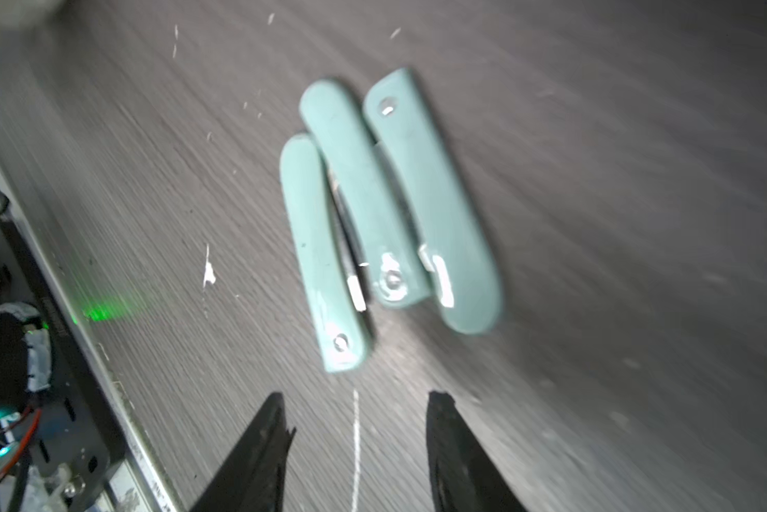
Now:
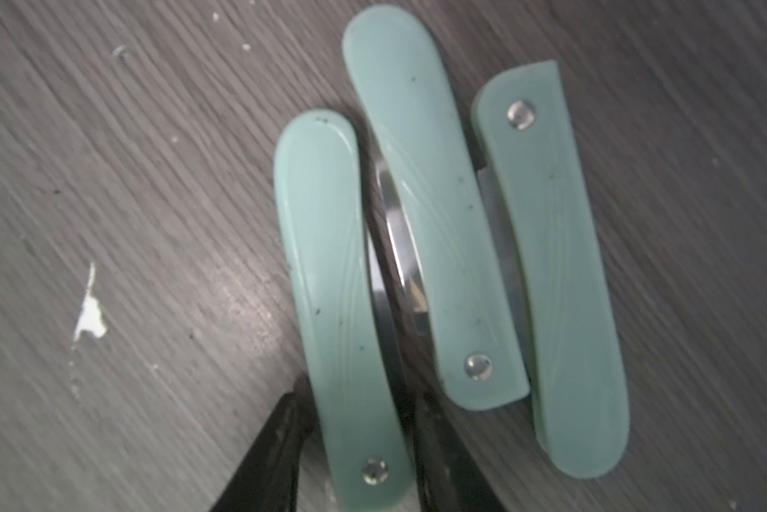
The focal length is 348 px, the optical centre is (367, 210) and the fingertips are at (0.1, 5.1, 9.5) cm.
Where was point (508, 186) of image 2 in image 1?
[390, 149]
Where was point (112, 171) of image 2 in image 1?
[211, 195]
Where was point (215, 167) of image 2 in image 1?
[253, 181]
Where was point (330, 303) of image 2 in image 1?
[310, 240]
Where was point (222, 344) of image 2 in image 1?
[265, 278]
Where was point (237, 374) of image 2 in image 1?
[273, 294]
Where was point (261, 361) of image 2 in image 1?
[283, 284]
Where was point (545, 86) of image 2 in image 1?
[398, 85]
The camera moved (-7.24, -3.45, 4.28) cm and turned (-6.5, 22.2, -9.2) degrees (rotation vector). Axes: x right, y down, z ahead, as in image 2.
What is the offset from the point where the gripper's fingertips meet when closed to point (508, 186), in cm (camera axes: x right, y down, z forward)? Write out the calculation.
Same point in image 1: (390, 149)
Lens distortion: small
Without the rotation = (390, 149) rotated by (6.5, -22.2, 9.2) degrees = (264, 97)
Disparity in x = 264 - 508 = -244 px
Pixels from centre = 264 - 367 = -103 px
Depth = (focal length · move right - pixels from centre · move ahead) / disparity = (348 · (-7.24) - (-103) · 4.28) / (-244) = (-2519.52 - (-440.84)) / (-244) = -2078.68 / (-244) = 8.5 cm
Right of the camera = (x - centre x) · depth / focal length = (508 - 367) · 8.5 / 348 = 3.4 cm
Down from the camera = (y - centre y) · depth / focal length = (186 - 210) · 8.5 / 348 = -0.6 cm
Offset = (right, down, depth) - fingertips = (3.4, -0.6, 8.5) - (0.1, 5.1, 9.5) = (3.3, -5.7, -1.0) cm
Would closing now pinch that exact spot? no
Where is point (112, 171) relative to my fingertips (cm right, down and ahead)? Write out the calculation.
Same point in image 1: (211, 195)
Lens distortion: small
Without the rotation = (211, 195) rotated by (6.5, -22.2, 9.2) degrees = (8, 96)
Disparity in x = 8 - 112 = -104 px
Pixels from centre = 8 - 367 = -359 px
Depth = (focal length · move right - pixels from centre · move ahead) / disparity = (348 · (-7.24) - (-359) · 4.28) / (-104) = (-2519.52 - (-1536.52)) / (-104) = -983 / (-104) = 9.5 cm
Right of the camera = (x - centre x) · depth / focal length = (112 - 367) · 9.5 / 348 = -7.0 cm
Down from the camera = (y - centre y) · depth / focal length = (171 - 210) · 9.5 / 348 = -1.1 cm
Offset = (right, down, depth) - fingertips = (-7.0, -1.1, 9.5) - (0.1, 5.1, 9.5) = (-7.1, -6.2, 0.0) cm
Would closing now pinch that exact spot? no
